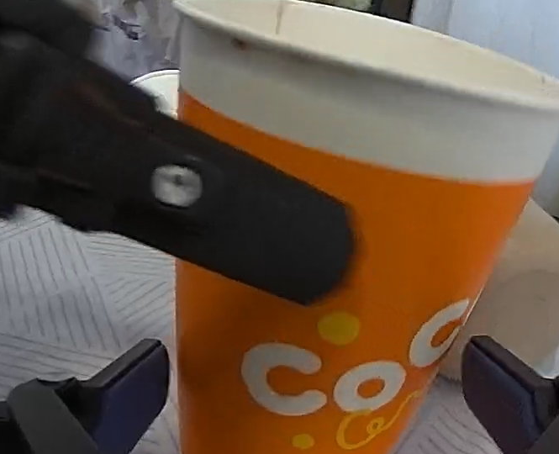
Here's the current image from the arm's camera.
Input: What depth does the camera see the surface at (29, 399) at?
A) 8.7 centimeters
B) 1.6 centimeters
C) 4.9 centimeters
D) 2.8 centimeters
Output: A
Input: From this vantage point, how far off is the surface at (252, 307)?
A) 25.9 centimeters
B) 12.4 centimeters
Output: B
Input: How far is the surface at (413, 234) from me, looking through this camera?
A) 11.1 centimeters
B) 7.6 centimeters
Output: A
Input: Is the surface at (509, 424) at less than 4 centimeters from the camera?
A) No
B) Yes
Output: A
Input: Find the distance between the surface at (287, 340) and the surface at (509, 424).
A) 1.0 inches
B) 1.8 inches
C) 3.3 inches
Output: B
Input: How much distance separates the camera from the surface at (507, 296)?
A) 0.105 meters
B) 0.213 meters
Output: B
